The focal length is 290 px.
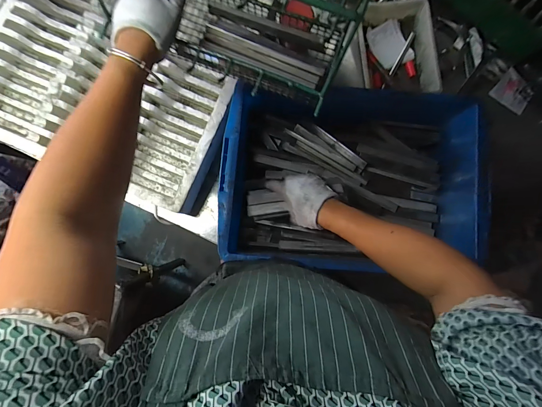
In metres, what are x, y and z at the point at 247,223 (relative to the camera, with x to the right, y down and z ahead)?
(-0.054, 0.047, 0.669)

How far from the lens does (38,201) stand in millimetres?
247

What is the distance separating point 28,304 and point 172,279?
1.12 metres

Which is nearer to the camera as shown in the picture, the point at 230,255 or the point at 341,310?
the point at 341,310

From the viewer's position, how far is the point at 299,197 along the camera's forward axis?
495 mm

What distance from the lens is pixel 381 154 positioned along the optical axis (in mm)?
623

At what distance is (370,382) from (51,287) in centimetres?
23.6

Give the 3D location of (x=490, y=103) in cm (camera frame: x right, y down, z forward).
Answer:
(55.8, -25.4, 73.1)

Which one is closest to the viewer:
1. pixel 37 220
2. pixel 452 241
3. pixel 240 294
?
pixel 37 220

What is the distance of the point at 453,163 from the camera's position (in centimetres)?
60.0

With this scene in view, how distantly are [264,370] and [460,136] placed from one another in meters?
0.60

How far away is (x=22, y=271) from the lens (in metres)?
0.21

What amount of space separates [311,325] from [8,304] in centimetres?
21.7

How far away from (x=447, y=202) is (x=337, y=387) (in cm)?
53.1

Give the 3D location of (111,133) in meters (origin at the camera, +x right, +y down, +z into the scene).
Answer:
(-0.165, -0.072, 0.298)

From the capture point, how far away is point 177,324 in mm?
252

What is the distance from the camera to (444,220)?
1.985ft

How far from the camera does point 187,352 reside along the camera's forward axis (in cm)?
22.5

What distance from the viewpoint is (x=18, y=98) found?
2.217 feet

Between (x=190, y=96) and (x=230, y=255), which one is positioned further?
(x=190, y=96)

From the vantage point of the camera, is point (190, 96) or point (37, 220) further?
point (190, 96)

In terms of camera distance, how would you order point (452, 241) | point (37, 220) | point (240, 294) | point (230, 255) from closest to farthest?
point (37, 220) < point (240, 294) < point (230, 255) < point (452, 241)

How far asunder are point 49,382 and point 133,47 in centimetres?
33.0
